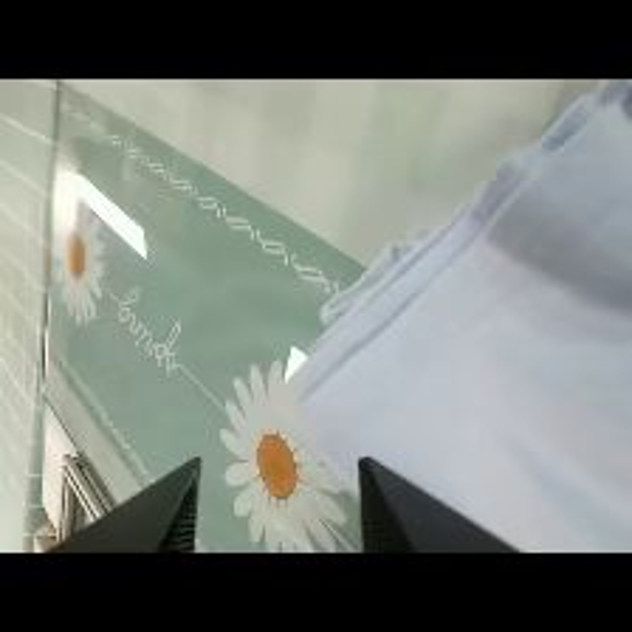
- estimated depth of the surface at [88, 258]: 63.1cm
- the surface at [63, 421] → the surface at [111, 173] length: 32.4cm
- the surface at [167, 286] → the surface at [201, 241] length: 6.5cm
